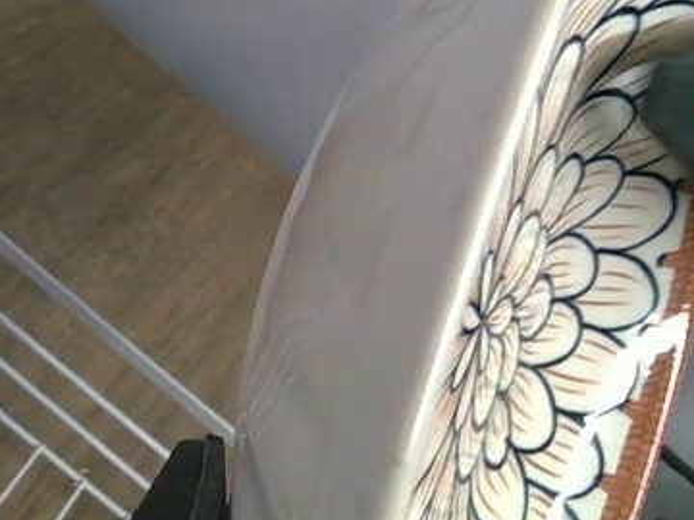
i need the depth for pixel [186, 222]
Report lengths in mm.
The camera is 565 mm from pixel [186, 222].
Which is further off, pixel [10, 459] or pixel [637, 270]?
Pixel [10, 459] lies farther out.
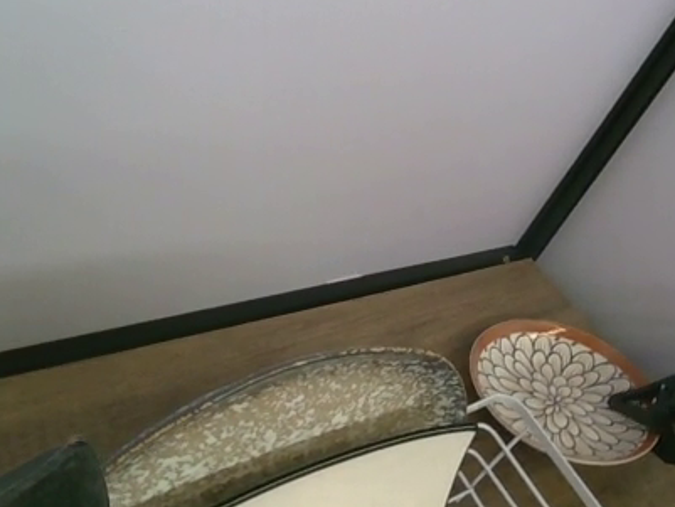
i need the depth for pixel [541, 196]
Report lengths in mm.
The camera is 893 mm from pixel [541, 196].
Which is further off, pixel [398, 366] or pixel [184, 145]?
Pixel [184, 145] lies farther out.
